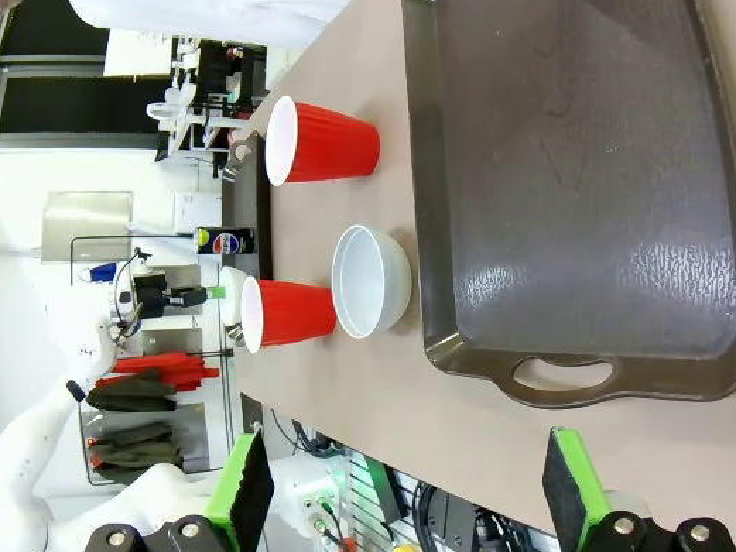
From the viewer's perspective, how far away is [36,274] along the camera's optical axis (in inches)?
137.22

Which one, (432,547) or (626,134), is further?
(432,547)

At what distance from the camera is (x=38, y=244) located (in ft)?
11.52

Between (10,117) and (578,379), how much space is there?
4609mm

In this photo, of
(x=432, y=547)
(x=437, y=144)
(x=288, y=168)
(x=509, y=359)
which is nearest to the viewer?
(x=509, y=359)

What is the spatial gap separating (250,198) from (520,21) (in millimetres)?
754

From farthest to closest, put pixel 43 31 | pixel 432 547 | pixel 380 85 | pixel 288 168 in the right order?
pixel 43 31 > pixel 432 547 > pixel 380 85 > pixel 288 168

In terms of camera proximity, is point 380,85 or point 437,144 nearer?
point 437,144

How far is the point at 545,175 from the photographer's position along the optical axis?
346 mm

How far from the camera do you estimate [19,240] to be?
3.43m

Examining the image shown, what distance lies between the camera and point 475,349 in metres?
0.42

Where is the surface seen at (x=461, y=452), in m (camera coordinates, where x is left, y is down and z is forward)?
(-0.084, 0.160, 0.440)

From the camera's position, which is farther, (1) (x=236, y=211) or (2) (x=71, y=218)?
(2) (x=71, y=218)

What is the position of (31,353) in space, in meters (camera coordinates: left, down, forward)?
(2.666, 0.578, 3.419)

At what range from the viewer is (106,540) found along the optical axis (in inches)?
3.79

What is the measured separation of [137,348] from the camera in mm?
3860

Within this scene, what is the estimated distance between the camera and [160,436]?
3774 millimetres

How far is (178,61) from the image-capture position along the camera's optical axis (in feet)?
8.91

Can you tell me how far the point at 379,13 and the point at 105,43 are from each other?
436.9 cm

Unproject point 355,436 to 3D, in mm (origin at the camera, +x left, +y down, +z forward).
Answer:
(17, 204, 629)

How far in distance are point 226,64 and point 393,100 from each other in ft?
9.39

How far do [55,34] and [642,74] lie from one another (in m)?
4.84

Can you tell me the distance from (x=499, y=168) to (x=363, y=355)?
29.6 cm
